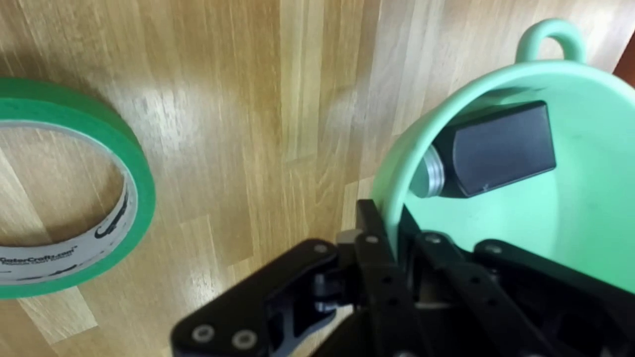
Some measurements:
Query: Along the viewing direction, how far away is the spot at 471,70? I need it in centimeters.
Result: 28.9 centimetres
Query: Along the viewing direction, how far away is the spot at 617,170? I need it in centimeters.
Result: 18.6 centimetres
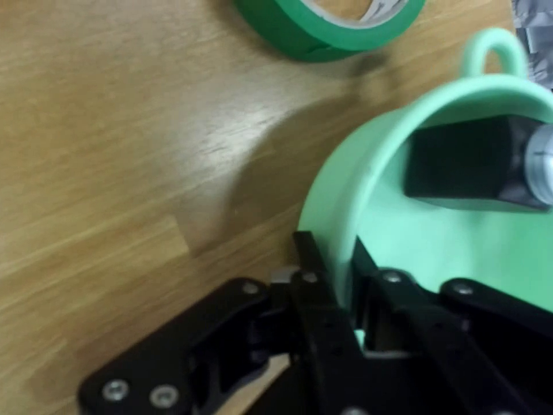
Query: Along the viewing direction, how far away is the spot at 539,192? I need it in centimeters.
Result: 15.5 centimetres
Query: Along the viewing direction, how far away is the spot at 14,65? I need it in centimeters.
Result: 13.2 centimetres
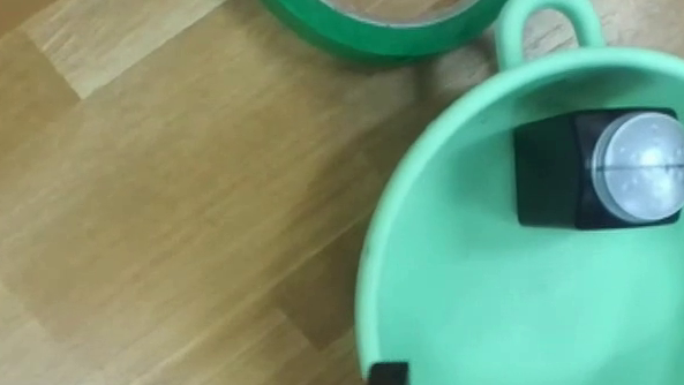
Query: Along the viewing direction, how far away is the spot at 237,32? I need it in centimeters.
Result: 28.0 centimetres
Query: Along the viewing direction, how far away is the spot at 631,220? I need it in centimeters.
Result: 23.0 centimetres
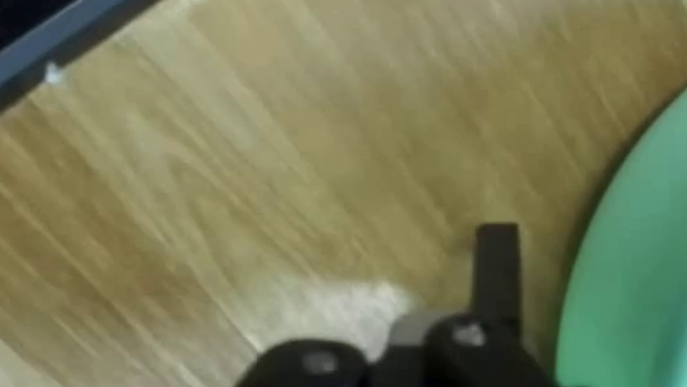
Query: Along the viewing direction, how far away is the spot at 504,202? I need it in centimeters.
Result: 18.4 centimetres
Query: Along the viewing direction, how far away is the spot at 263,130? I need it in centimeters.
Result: 16.7 centimetres
